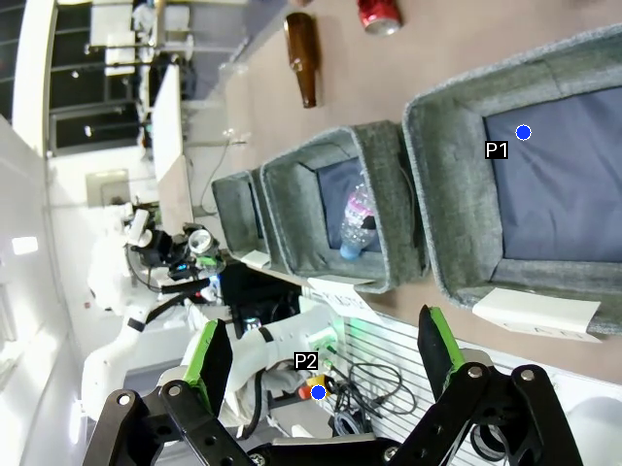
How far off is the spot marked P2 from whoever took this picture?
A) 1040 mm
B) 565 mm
A)
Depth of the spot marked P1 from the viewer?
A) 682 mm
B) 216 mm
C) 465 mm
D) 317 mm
D)
